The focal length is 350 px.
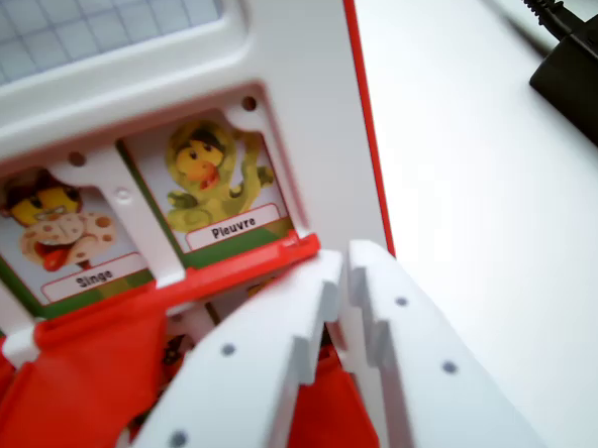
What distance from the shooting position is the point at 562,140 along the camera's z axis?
16.6 centimetres

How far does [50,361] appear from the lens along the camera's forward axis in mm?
66

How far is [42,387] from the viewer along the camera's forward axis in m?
0.060

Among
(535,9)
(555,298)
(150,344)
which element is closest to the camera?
(150,344)

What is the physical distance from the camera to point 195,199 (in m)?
0.074

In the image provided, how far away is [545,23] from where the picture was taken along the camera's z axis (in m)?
0.166

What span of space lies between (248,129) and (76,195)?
0.118 ft

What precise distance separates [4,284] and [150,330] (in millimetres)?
33

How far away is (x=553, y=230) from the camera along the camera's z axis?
152mm

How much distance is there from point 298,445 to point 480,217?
0.409 feet

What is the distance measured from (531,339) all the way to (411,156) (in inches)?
3.68

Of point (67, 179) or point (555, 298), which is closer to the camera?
point (67, 179)

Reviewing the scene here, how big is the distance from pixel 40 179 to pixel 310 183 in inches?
1.98

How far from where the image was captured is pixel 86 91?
0.185 feet

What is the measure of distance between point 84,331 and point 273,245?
0.041 meters

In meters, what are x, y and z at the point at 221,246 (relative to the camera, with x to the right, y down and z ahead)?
(-0.018, 0.005, 0.081)

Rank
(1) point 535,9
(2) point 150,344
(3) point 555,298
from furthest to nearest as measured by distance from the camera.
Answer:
(1) point 535,9 → (3) point 555,298 → (2) point 150,344

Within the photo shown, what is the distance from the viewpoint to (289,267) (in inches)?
2.91

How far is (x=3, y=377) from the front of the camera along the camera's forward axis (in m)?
0.066

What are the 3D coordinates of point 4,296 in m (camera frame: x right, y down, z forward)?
(-0.057, 0.014, 0.069)

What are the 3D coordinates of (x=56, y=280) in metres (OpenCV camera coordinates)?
(-0.051, 0.012, 0.075)

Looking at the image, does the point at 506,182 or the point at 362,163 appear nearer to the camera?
the point at 362,163

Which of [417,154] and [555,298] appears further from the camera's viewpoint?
[417,154]
